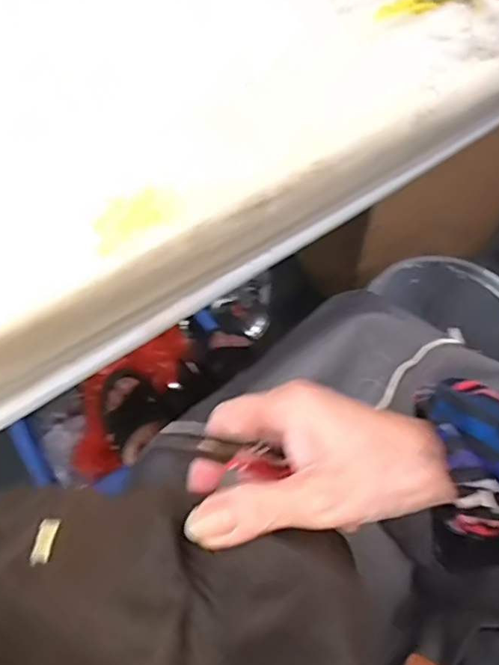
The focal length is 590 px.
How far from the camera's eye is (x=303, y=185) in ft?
1.327

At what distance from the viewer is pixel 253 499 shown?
0.803ft

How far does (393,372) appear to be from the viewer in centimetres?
46.0

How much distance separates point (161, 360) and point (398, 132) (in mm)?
515

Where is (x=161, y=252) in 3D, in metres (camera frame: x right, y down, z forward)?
(-0.058, -0.053, 0.386)

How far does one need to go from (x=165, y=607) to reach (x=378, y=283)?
0.666m

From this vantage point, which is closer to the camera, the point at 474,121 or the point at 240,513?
the point at 240,513

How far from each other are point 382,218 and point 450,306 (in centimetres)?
20.4

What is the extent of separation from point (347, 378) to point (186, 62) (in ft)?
1.164

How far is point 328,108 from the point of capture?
0.532 metres

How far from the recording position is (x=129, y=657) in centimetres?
24.5

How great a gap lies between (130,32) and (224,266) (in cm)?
28.7

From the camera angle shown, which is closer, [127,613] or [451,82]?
[127,613]

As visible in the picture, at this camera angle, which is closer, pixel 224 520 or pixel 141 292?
pixel 224 520

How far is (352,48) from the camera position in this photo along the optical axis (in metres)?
0.483

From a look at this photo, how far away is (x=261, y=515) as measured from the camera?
24.4cm

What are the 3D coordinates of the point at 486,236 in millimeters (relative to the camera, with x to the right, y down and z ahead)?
(402, -163, 972)

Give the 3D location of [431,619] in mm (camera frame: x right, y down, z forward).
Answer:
(115, 180, 383)

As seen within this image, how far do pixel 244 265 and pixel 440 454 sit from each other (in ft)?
0.881

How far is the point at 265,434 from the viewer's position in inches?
10.61

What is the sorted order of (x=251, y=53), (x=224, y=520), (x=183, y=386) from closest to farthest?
(x=224, y=520) → (x=251, y=53) → (x=183, y=386)

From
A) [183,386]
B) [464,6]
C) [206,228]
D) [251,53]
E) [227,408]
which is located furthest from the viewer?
[183,386]

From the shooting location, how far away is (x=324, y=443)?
0.840 feet
